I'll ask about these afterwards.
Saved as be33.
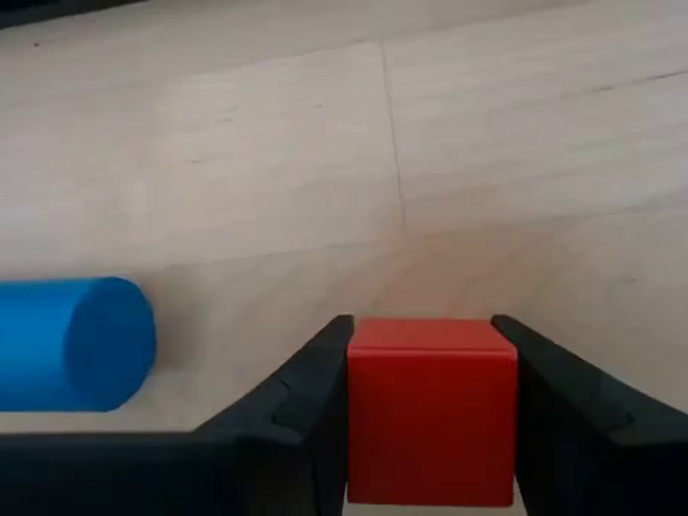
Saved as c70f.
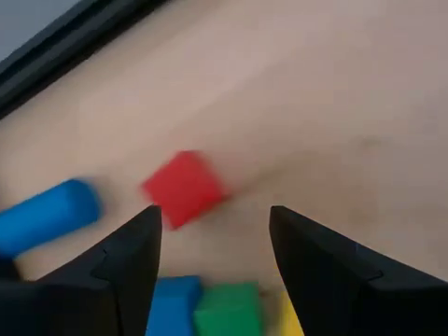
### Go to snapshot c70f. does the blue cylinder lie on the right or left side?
left

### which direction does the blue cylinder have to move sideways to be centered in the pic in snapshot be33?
right

